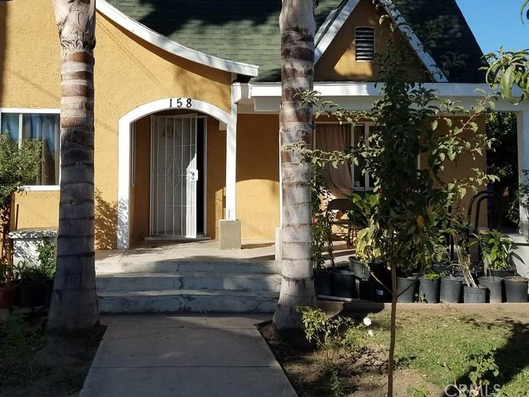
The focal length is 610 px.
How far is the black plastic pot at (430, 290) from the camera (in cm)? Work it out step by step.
Endpoints: (429, 277), (429, 303)
True span ≈ 35.7 cm
Apparent span = 303 − 277 = 26 px
Depth = focal length × true span / apparent span = 610 × 35.7 / 26 = 837.6 cm
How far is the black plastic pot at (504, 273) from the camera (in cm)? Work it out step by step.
Endpoints: (491, 274), (516, 272)
True span ≈ 36.9 cm
Apparent span = √((516 − 491)² + (274 − 272)²) = 25 px
Depth = focal length × true span / apparent span = 610 × 36.9 / 25 = 900.4 cm
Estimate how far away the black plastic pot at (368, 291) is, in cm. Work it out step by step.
Endpoints: (369, 279), (369, 300)
True span ≈ 30.0 cm
Apparent span = 300 − 279 = 21 px
Depth = focal length × true span / apparent span = 610 × 30.0 / 21 = 871.4 cm
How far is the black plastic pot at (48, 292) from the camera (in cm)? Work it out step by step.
Endpoints: (48, 280), (47, 307)
True span ≈ 36.3 cm
Apparent span = √((48 − 47)² + (307 − 280)²) = 27 px
Depth = focal length × true span / apparent span = 610 × 36.3 / 27 = 820.1 cm
